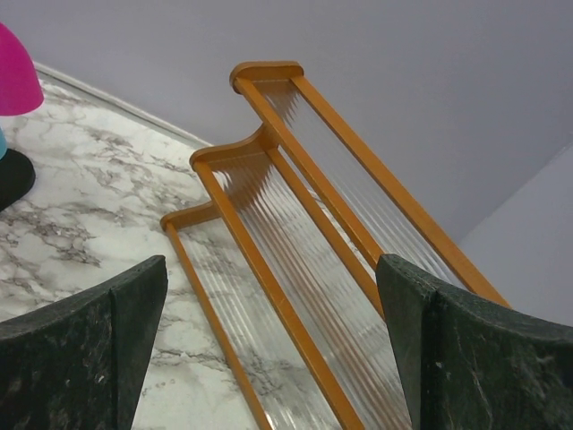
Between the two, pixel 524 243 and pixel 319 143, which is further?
pixel 524 243

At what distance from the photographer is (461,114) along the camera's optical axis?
58.9cm

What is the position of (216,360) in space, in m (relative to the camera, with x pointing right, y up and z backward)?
(-0.104, -0.207, -0.506)

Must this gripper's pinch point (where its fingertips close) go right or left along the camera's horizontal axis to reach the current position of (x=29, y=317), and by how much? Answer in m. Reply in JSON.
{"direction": "left", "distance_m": 0.056}

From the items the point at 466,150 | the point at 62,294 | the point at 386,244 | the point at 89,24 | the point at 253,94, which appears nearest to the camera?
the point at 386,244

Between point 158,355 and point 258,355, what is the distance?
0.464 feet

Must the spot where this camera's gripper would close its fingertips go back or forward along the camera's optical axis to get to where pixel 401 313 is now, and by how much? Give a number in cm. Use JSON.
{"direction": "back", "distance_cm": 3.0}

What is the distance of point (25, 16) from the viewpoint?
717 millimetres

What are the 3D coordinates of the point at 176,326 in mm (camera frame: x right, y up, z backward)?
(-165, -162, -519)

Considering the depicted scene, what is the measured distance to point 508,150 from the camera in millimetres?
607

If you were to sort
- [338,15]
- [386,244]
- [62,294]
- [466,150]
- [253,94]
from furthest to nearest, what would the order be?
1. [466,150]
2. [338,15]
3. [62,294]
4. [253,94]
5. [386,244]

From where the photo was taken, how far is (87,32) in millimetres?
700

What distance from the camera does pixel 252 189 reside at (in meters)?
0.640

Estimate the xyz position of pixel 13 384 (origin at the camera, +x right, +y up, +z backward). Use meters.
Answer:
(-0.050, -0.031, -0.064)

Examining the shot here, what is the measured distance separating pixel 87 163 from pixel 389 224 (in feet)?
1.861

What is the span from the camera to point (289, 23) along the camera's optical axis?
575 millimetres

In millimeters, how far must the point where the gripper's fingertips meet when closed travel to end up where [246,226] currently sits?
510

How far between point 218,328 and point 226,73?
46.4 cm

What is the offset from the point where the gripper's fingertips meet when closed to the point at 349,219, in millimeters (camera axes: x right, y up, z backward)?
(66, 16, -190)

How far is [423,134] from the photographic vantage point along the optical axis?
0.636m

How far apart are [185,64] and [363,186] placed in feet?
1.580

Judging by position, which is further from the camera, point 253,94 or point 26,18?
point 26,18

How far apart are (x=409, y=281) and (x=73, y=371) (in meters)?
0.095

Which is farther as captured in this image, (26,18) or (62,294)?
(26,18)

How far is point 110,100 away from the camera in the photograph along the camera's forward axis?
0.779m

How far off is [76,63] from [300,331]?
2.473 feet

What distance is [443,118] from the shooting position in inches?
23.79
